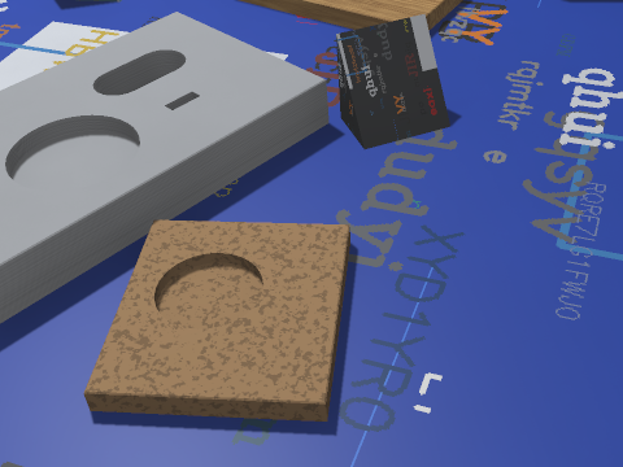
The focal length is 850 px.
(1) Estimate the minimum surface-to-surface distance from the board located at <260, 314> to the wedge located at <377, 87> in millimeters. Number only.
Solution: 63
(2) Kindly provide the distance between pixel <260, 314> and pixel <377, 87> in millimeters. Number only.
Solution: 135
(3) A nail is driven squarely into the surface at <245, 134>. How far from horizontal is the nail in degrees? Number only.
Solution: 1
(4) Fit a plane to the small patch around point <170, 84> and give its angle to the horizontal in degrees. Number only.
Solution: 0
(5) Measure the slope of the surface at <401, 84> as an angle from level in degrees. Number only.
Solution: 56
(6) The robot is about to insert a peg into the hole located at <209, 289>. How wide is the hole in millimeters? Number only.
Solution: 39
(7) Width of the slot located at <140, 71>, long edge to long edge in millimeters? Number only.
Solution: 24
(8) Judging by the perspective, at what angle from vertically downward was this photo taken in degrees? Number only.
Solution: 50
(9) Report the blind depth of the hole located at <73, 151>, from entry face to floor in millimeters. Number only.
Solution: 8
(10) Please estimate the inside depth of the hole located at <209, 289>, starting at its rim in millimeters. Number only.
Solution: 5
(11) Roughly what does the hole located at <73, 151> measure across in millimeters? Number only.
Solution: 54
